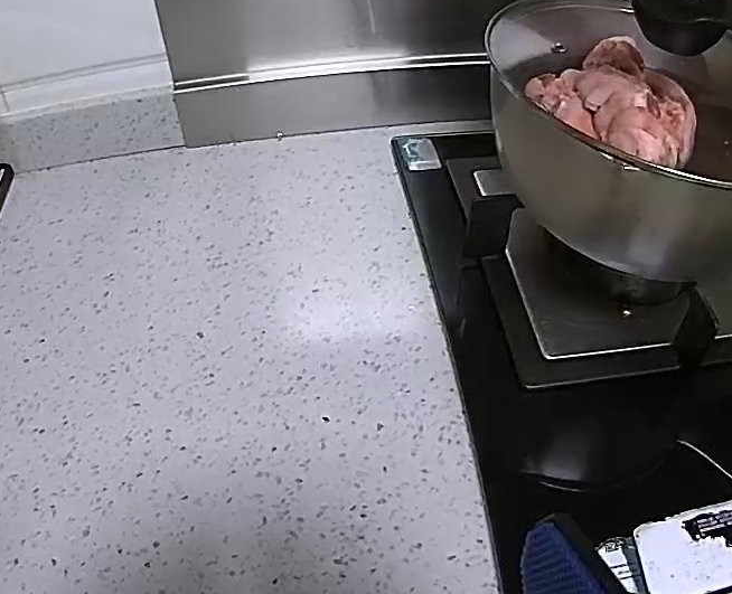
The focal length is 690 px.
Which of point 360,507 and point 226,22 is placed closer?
point 360,507

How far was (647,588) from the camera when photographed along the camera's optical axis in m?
0.32

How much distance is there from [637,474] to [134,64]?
48.9 cm

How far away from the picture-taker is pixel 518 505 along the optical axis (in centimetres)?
36.1

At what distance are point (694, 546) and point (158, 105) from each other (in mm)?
521

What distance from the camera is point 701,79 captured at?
0.43m

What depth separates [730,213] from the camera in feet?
1.06

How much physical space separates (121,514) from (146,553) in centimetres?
3.0

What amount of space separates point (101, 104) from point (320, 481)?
1.242 feet

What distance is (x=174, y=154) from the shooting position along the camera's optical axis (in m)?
0.59

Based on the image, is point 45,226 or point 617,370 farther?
point 45,226

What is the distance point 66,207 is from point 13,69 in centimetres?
13.4

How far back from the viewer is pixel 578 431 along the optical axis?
39.0cm

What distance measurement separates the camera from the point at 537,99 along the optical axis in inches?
15.99

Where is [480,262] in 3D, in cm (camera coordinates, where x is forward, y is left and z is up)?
(47.8, -8.1, 2.4)

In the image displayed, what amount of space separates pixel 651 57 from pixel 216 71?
35.3cm

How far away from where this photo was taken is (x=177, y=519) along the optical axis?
0.36 metres

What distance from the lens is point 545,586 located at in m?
0.10

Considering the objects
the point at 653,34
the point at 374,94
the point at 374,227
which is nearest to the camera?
the point at 653,34

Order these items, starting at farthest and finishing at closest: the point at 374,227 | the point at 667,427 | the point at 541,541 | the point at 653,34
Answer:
the point at 374,227
the point at 667,427
the point at 653,34
the point at 541,541

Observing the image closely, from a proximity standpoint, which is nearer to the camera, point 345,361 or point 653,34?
point 653,34

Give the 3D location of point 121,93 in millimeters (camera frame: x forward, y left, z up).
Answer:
(554, 206, 180)

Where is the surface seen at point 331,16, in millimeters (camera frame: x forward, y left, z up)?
(536, 21, 231)
